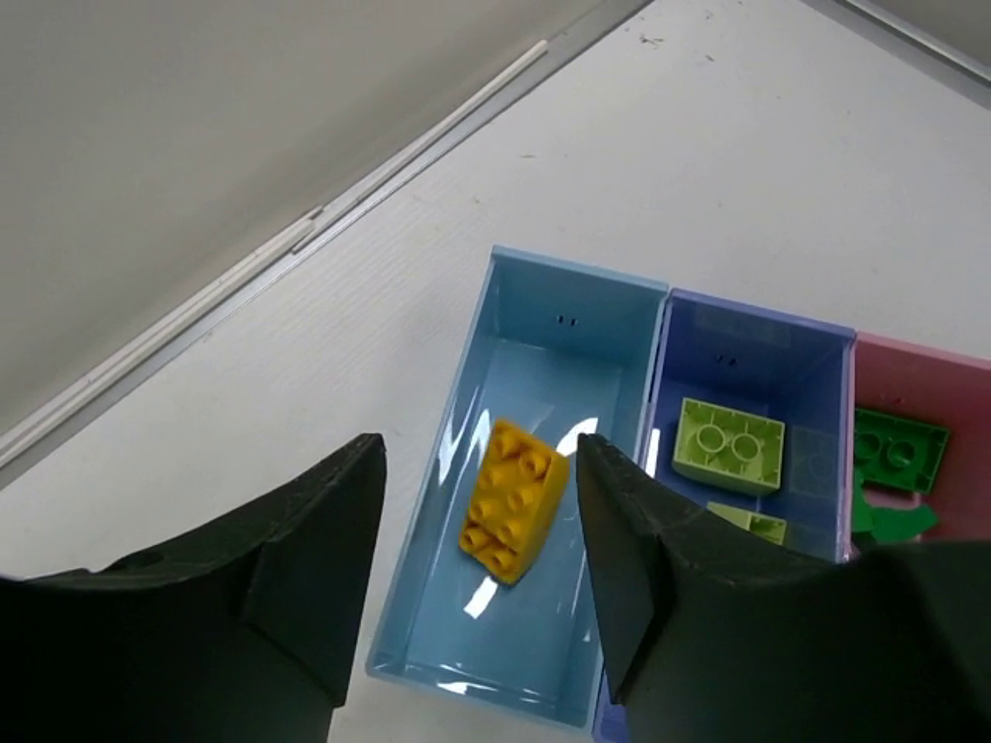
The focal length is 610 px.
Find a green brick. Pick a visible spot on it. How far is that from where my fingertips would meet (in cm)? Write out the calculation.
Where the fingertips would meet: pixel (476, 446), depth ≈ 14.9 cm
Green brick: pixel (728, 448), depth ≈ 27.3 cm
Forward = object depth - fingertip depth = 27.3 - 14.9 = 12.4 cm
Right of the fingertips ≈ 10.9 cm
Down from the fingertips ≈ 1.5 cm
Distance = √(forward² + right² + down²) = √(12.4² + 10.9² + 1.5²) = 16.6 cm
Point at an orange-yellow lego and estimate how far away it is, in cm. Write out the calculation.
Position in the image: (521, 480)
Edge pixels: (491, 571), (535, 438)
Span in pixels = √((535 - 491)² + (571 - 438)²) = 140 px
Real span ≈ 6.1 cm
Depth = focal length · real span / span in pixels = 610 · 6.1 / 140 = 26.6 cm
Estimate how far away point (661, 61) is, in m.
0.400
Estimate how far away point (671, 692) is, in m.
0.072
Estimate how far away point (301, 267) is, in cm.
33.3
